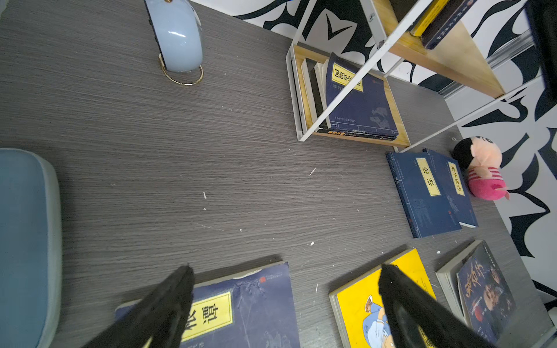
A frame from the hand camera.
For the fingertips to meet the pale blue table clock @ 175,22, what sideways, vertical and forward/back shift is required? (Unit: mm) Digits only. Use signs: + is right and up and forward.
-131, 128, 224
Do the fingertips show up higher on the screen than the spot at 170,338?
yes
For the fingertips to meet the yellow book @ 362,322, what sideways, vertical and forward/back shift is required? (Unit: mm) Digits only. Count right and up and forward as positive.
114, -228, 95
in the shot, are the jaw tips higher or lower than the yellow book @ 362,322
higher
